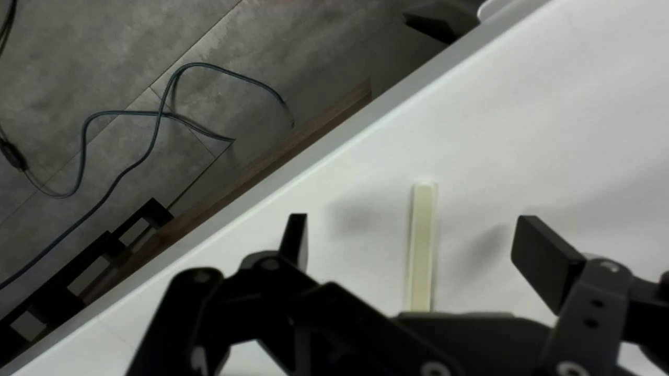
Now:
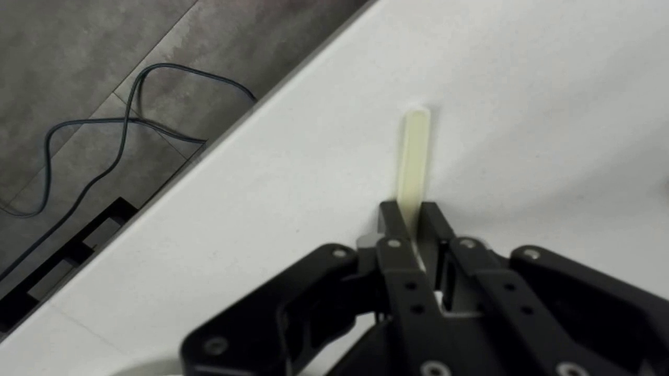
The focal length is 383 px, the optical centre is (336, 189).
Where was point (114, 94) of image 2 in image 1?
[150, 88]
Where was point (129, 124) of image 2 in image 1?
[162, 118]
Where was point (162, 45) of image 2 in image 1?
[199, 45]
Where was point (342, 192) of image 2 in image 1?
[366, 250]
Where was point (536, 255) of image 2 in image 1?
on the gripper
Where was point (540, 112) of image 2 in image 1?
[556, 198]
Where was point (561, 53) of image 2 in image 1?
[579, 151]
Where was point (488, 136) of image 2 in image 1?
[505, 214]
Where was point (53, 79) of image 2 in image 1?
[95, 70]
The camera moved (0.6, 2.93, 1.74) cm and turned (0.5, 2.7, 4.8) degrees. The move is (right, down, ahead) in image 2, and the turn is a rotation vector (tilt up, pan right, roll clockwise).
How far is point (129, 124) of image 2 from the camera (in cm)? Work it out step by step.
Match in image 1: (162, 118)
Lens distortion: small
Without the rotation = (162, 118) rotated by (-0.5, -2.7, -4.8) degrees = (135, 136)
Parallax in y = 136 - 124 = 12 px
Pixels from centre = 136 - 189 = -53 px
Depth = (focal length · move down - pixels from centre · move ahead) / parallax = (383 · 2.93 - (-53) · 1.74) / 12 = (1122.19 - (-92.22)) / 12 = 1214.41 / 12 = 101.2 cm
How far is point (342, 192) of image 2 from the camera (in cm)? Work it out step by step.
Match in image 1: (366, 250)
Lens distortion: small
Without the rotation = (366, 250) rotated by (-0.5, -2.7, -4.8) degrees = (353, 251)
Parallax in y = 251 - 192 = 59 px
Pixels from centre = 251 - 189 = 62 px
Depth = (focal length · move down - pixels from centre · move ahead) / parallax = (383 · 2.93 - 62 · 1.74) / 59 = (1122.19 - 107.88) / 59 = 1014.31 / 59 = 17.2 cm
